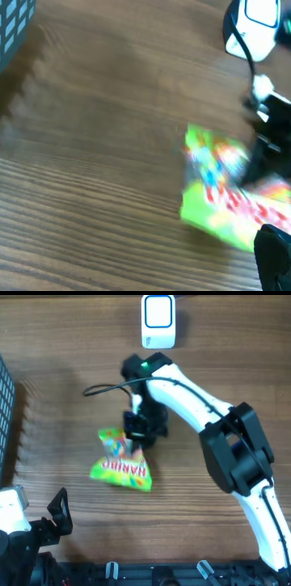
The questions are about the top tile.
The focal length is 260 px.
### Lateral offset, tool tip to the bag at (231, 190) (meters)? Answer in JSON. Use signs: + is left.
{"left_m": -0.117}

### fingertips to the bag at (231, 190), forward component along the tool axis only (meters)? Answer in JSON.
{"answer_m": 0.169}

